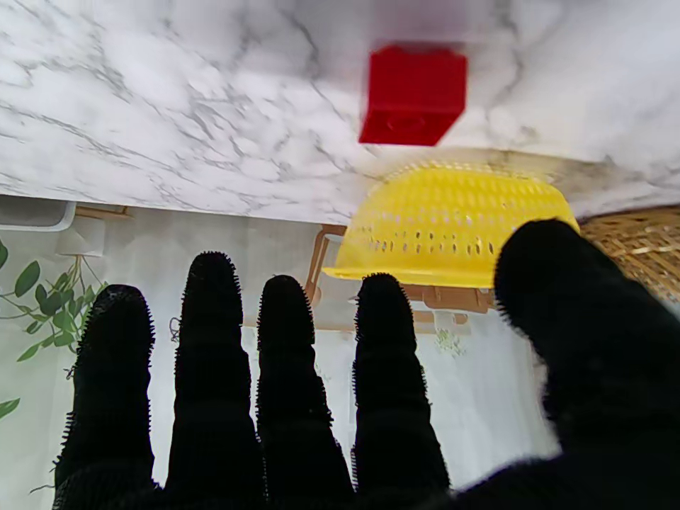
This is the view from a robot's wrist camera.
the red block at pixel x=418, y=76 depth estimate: 13 cm
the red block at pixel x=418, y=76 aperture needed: 3 cm
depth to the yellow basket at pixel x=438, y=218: 22 cm
